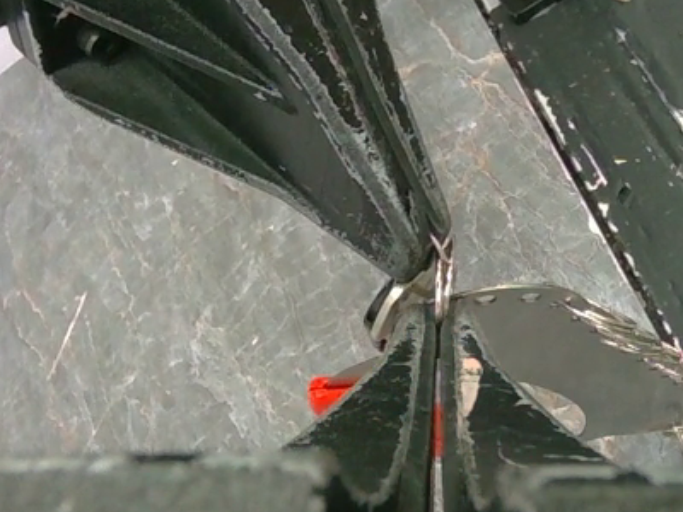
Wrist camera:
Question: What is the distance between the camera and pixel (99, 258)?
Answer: 613 millimetres

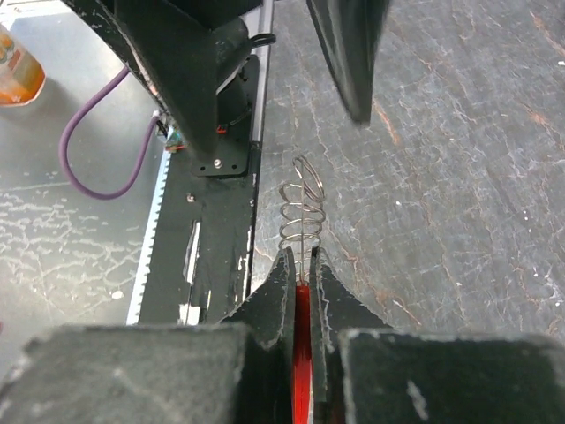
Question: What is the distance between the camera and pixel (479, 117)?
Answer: 441 millimetres

